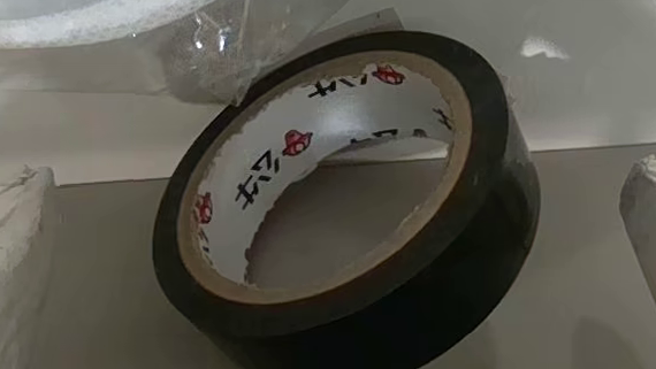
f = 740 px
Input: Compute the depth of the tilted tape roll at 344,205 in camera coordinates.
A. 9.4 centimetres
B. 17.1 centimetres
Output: B. 17.1 centimetres
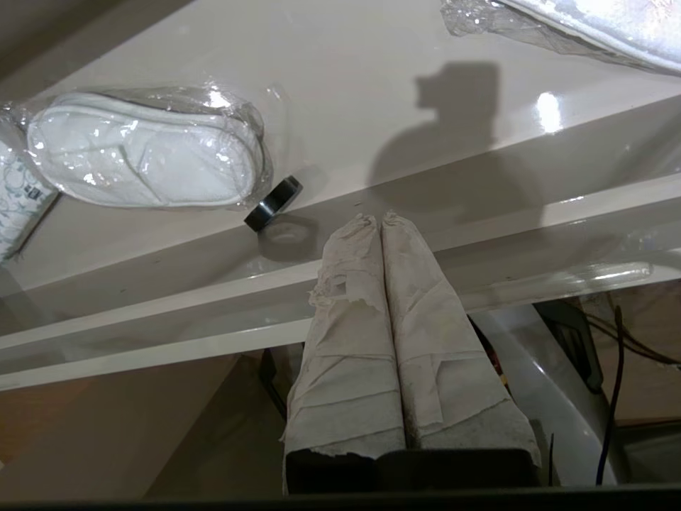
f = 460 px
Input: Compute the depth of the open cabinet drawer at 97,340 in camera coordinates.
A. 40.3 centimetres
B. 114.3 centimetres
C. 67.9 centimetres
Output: A. 40.3 centimetres
